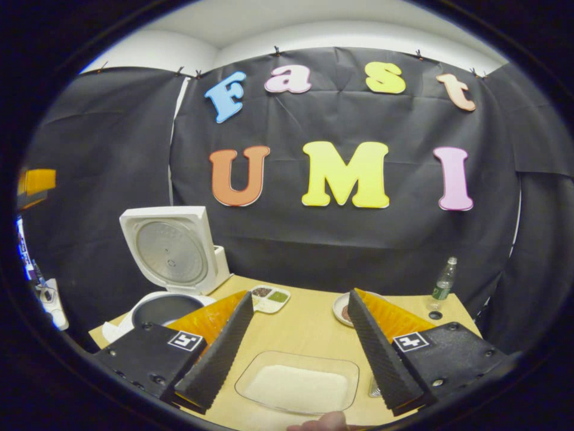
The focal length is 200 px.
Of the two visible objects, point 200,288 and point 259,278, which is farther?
point 259,278

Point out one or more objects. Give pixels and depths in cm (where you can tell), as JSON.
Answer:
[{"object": "clear rectangular tray", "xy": [299, 384]}, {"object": "wooden table", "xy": [305, 326], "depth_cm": 49.3}]

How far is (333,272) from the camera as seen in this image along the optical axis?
2.490 ft

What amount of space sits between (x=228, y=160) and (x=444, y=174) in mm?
955

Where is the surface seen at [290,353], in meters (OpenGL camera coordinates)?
(0.002, -0.404, -0.376)

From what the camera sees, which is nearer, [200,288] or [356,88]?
[200,288]

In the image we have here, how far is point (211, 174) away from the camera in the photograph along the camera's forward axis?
854 millimetres

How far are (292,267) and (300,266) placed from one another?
3.9 cm

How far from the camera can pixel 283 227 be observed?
2.672 ft

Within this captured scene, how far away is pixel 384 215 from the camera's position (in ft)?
2.25

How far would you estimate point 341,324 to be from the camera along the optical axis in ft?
1.61

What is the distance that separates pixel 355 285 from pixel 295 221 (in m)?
0.41

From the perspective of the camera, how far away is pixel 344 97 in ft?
2.31

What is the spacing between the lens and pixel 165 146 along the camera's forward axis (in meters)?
0.79

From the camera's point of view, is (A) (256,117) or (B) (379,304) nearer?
(B) (379,304)

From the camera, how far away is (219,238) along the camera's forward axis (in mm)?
894

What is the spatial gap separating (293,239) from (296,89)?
0.81 meters

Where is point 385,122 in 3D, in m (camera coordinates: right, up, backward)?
(0.420, 0.465, -0.662)
